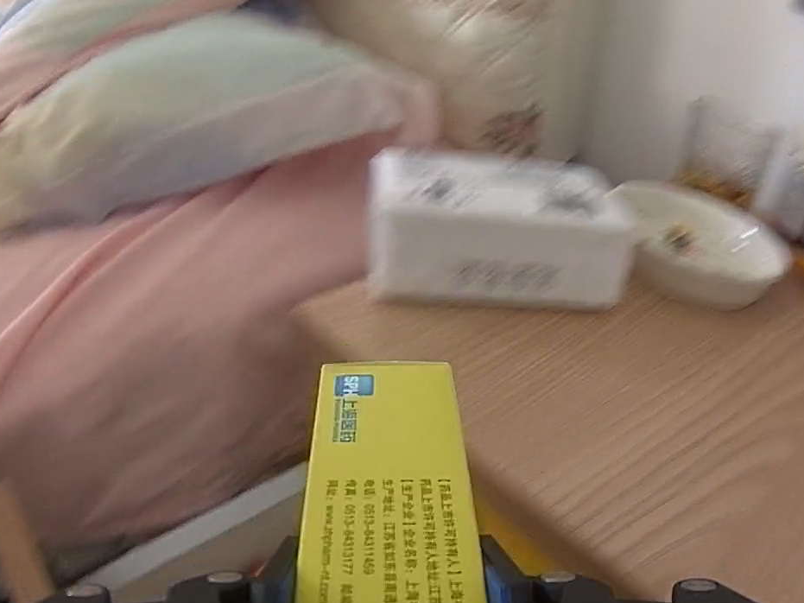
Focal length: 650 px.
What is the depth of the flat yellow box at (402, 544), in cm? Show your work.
Physical size: about 3.3 cm
Edges: (299, 544), (479, 544)
Size in the image = 479 - 299 = 180 px
Depth = focal length * physical size / size in the image = 650 * 3.3 / 180 = 11.9 cm
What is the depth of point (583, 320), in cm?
32.8
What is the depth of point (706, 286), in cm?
34.6
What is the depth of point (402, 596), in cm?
10.7
